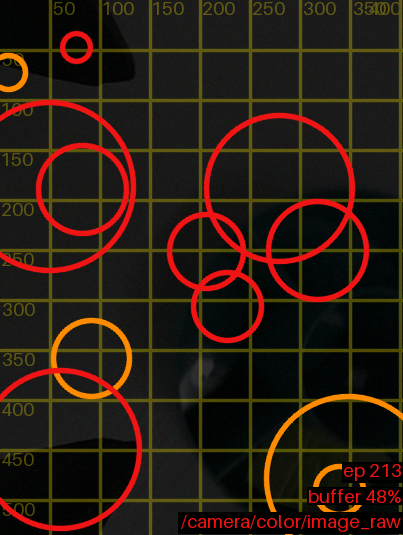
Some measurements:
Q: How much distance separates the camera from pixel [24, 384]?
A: Roughly 0.323 meters.
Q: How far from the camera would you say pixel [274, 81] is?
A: Roughly 0.356 meters.
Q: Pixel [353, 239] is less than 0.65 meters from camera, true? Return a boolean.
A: True
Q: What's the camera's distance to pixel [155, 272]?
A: Roughly 0.338 meters.
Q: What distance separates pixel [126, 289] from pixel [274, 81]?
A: Roughly 0.145 meters.
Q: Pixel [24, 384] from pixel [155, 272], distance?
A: Roughly 0.091 meters.
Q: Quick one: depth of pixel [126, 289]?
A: Roughly 0.335 meters.
